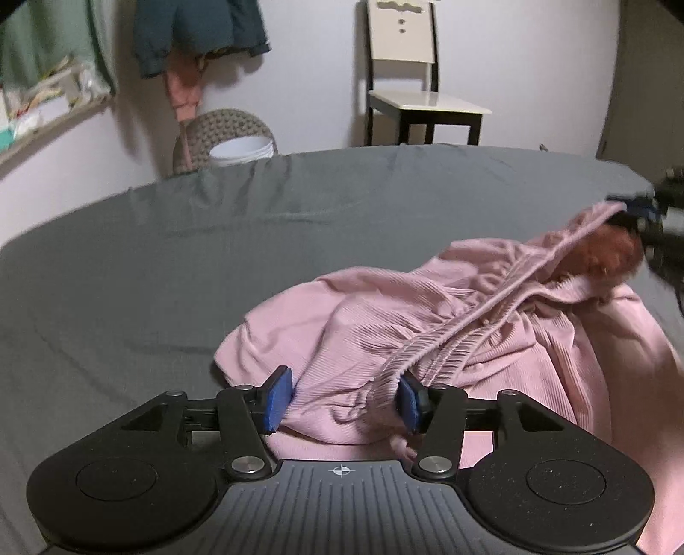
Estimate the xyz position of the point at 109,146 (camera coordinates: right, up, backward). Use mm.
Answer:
(-810, 520, -795)

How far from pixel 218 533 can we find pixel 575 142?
266.1cm

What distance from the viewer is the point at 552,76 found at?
1.286 m

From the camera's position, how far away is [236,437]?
70mm

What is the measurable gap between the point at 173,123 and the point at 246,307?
4.694ft

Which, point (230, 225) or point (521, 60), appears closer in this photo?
point (230, 225)

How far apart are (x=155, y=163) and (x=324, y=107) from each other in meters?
0.873

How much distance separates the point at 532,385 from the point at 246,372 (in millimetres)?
148

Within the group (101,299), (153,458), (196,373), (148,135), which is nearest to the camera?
(153,458)

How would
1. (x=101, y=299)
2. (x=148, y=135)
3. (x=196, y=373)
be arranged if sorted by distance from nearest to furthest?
1. (x=196, y=373)
2. (x=101, y=299)
3. (x=148, y=135)

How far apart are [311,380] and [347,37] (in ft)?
5.161

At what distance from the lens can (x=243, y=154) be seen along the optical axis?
106.1 centimetres

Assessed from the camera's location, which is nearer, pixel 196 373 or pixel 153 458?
pixel 153 458

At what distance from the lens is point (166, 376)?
0.558ft

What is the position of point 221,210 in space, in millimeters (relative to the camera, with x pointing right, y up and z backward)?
(-120, 85, -296)

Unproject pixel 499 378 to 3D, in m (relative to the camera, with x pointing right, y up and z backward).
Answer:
(0.080, -0.043, -0.141)

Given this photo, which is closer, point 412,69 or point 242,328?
point 242,328

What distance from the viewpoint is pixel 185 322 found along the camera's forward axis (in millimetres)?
199

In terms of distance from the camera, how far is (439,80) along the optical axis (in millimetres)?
1290

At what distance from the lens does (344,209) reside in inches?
11.77

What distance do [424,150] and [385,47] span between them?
3.759ft

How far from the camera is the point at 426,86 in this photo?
1.311m

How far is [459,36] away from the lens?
1.126 metres
